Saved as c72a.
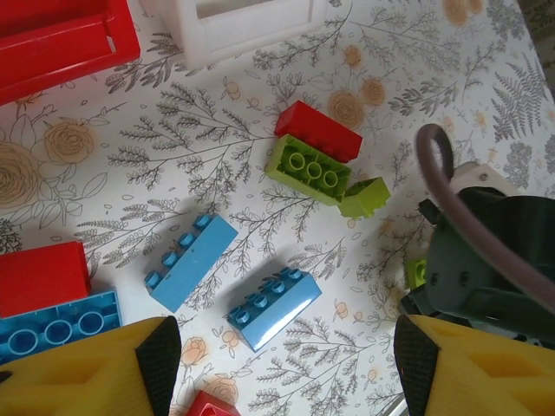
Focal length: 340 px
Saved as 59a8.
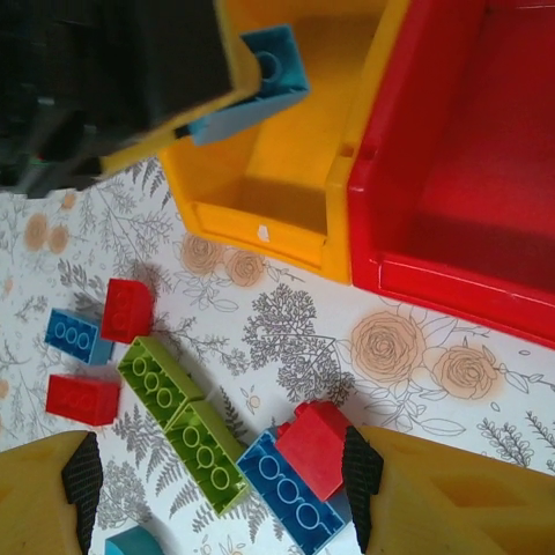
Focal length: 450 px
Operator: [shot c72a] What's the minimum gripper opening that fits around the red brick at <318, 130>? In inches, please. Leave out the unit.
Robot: 1.0
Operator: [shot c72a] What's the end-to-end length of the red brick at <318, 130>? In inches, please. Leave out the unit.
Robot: 2.7
